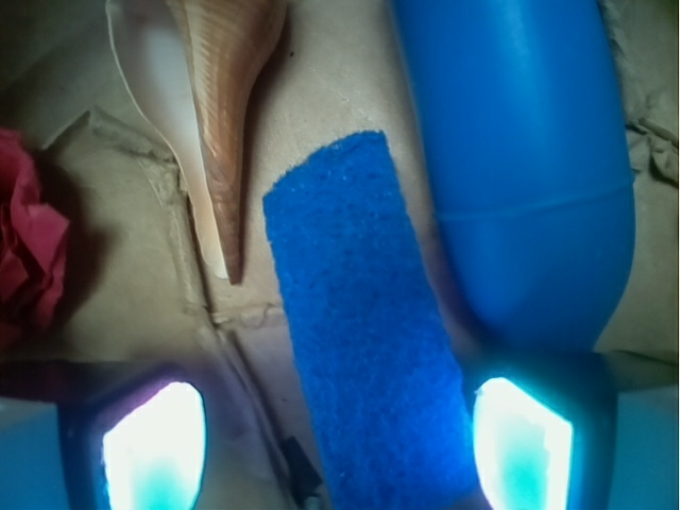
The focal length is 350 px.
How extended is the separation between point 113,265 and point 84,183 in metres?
0.02

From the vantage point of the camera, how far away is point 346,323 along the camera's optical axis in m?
0.07

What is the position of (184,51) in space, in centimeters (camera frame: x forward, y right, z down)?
(6.8, -2.8, -4.2)

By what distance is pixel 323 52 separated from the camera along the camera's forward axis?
80mm

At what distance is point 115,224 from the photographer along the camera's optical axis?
0.262 ft

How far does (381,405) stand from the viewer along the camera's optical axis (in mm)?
67

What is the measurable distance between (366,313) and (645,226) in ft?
0.23

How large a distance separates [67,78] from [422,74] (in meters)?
0.08

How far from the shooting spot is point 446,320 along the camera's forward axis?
79 millimetres

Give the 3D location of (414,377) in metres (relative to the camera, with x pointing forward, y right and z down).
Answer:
(0.066, 0.017, 0.022)

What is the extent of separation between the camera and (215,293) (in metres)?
0.08

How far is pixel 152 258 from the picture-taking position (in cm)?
8.0

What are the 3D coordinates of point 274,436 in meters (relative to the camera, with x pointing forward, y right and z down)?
(0.079, -0.011, 0.040)

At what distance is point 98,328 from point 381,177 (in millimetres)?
73

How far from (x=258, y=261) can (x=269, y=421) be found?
0.119ft

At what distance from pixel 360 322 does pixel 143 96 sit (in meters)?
0.07

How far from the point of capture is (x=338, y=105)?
0.262 ft

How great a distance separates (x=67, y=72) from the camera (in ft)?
0.25
